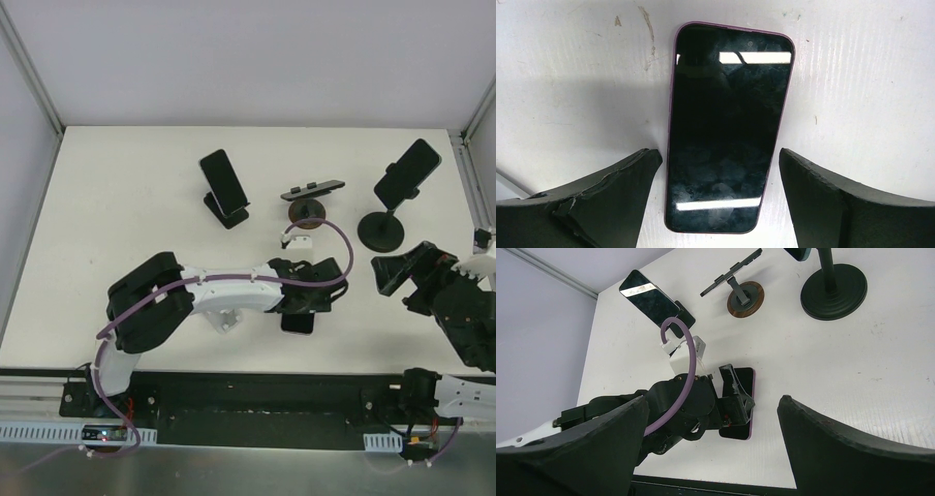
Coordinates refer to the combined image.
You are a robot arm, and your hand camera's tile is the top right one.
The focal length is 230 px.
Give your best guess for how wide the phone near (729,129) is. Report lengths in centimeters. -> Probably around 7.3 centimeters.
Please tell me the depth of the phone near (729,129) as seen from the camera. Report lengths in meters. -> It's roughly 0.148 meters from the lens.
